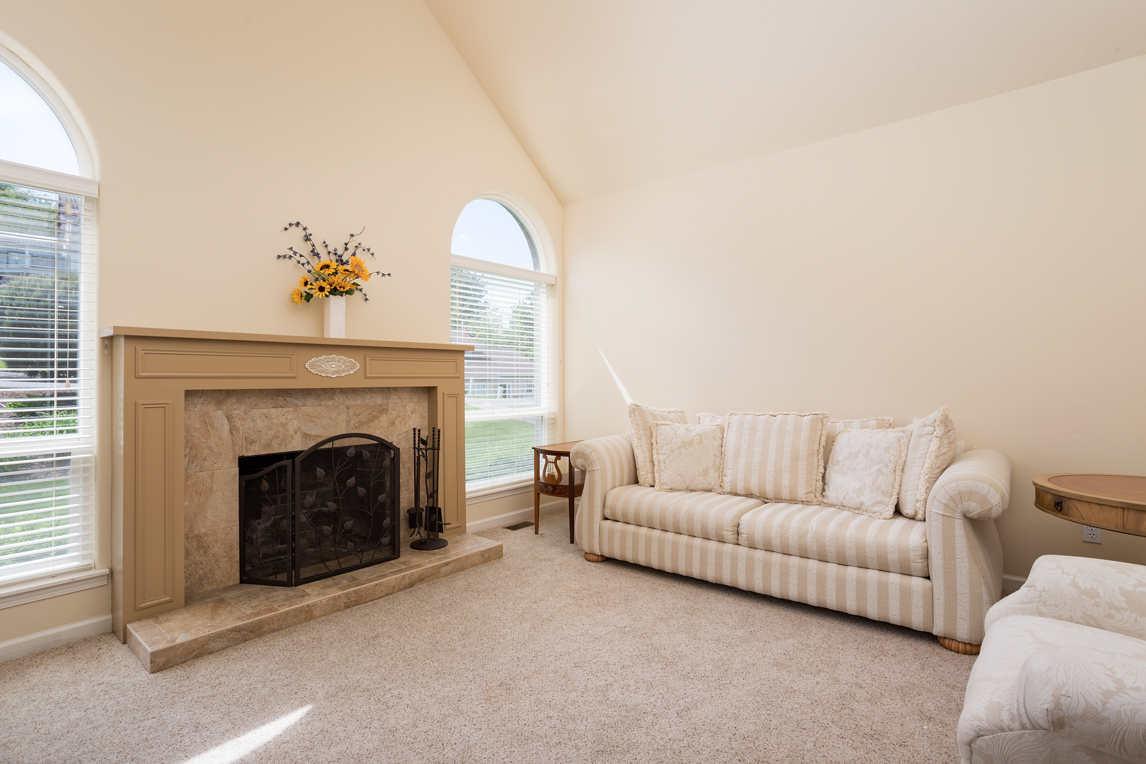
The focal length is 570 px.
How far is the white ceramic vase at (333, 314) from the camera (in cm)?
318.9
